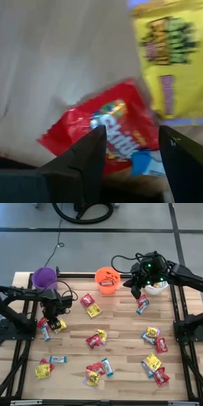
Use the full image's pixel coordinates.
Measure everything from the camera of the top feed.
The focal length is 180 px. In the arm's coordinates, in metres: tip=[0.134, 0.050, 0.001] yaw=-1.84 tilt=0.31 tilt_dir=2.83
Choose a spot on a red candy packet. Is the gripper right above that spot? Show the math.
Red candy packet: pixel (129, 115)
Going straight down, the gripper lands at: (133, 123)
Gap right in the image: about -0.003 m
Gap up in the image: about 0.006 m
Image right, in the arm's axes = (cos(yaw), sin(yaw)) = (cos(-1.84), sin(-1.84)) = (-0.266, -0.964)
Image up, in the arm's axes = (-sin(yaw), cos(yaw)) = (0.964, -0.266)
Move = gap right * image right + gap up * image up = -0.003 * (-0.266, -0.964) + 0.006 * (0.964, -0.266) = (0.007, 0.001) m
New position = tip + move = (0.134, 0.050) + (0.007, 0.001) = (0.141, 0.051) m
Distance to move = sqrt(0.007^2 + 0.001^2) = 0.007 m
Lined up (within 0.02 m)? 0.007 < 0.02, so yes
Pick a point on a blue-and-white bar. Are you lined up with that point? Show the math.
Blue-and-white bar: pixel (149, 163)
Going straight down, the gripper lands at: (133, 123)
Gap right in the image: about 0.014 m
Gap up in the image: about -0.044 m
Image right, in the arm's axes = (cos(yaw), sin(yaw)) = (cos(-1.84), sin(-1.84)) = (-0.266, -0.964)
Image up, in the arm's axes = (-sin(yaw), cos(yaw)) = (0.964, -0.266)
Move = gap right * image right + gap up * image up = 0.014 * (-0.266, -0.964) + (-0.044) * (0.964, -0.266) = (-0.046, -0.002) m
New position = tip + move = (0.134, 0.050) + (-0.046, -0.002) = (0.088, 0.048) m
Distance to move = sqrt((-0.046)^2 + (-0.002)^2) = 0.046 m
Lined up (within 0.02 m)? 0.046 >= 0.02, so no
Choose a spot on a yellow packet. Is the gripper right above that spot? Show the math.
Yellow packet: pixel (201, 62)
Going straight down, the gripper lands at: (133, 123)
Gap right in the image: about 0.029 m
Gap up in the image: about 0.046 m
Image right, in the arm's axes = (cos(yaw), sin(yaw)) = (cos(-1.84), sin(-1.84)) = (-0.266, -0.964)
Image up, in the arm's axes = (-sin(yaw), cos(yaw)) = (0.964, -0.266)
Move = gap right * image right + gap up * image up = 0.029 * (-0.266, -0.964) + 0.046 * (0.964, -0.266) = (0.037, -0.040) m
New position = tip + move = (0.134, 0.050) + (0.037, -0.040) = (0.171, 0.010) m
Distance to move = sqrt(0.037^2 + (-0.040)^2) = 0.054 m
Lined up (within 0.02 m)? 0.054 >= 0.02, so no
